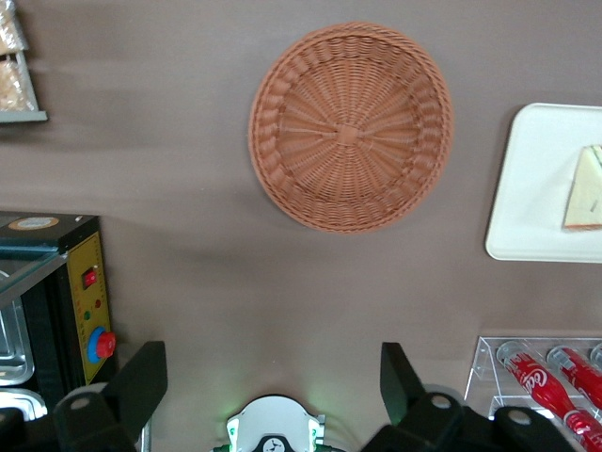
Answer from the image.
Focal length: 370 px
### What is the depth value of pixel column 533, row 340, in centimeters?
72.0

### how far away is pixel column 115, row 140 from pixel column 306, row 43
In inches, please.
12.7

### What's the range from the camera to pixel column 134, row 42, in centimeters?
51.9

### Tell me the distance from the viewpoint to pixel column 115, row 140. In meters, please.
0.560

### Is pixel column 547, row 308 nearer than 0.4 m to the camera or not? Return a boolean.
False

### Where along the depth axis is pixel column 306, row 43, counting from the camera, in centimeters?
48.0

